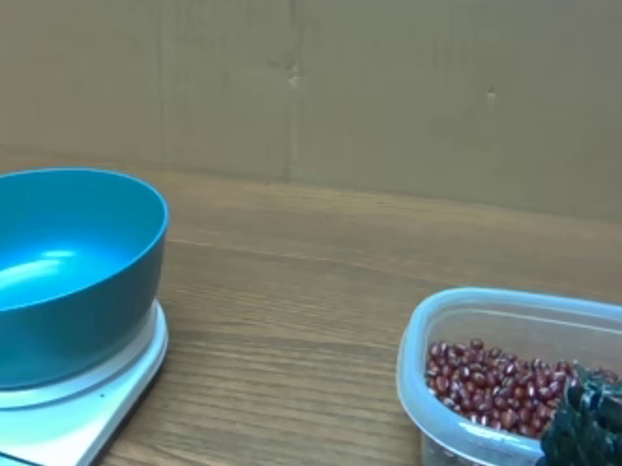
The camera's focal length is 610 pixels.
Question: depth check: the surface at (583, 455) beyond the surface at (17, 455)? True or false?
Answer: False.

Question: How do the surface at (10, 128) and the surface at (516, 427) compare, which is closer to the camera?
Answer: The surface at (516, 427).

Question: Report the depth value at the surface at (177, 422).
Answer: 350 millimeters.

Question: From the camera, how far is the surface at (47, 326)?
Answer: 279 millimeters.

